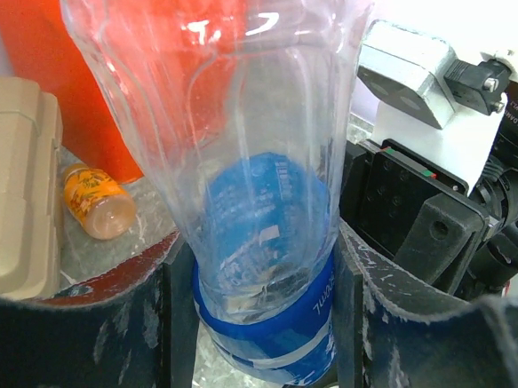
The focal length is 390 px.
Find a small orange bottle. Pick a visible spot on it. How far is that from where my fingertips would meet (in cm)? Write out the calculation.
Where the fingertips would meet: at (270, 222), depth ≈ 14.9 cm
Small orange bottle: at (99, 201), depth ≈ 44.2 cm
Ahead = object depth - fingertip depth = 44.2 - 14.9 = 29.3 cm
Right of the fingertips ≈ -20.9 cm
Down from the fingertips ≈ 1.1 cm
Straight-line distance = √(ahead² + right² + down²) = √(29.3² + (-20.9)² + 1.1²) = 36.0 cm
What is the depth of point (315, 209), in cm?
10.6
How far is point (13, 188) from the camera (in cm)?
26.3
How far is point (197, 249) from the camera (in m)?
0.10
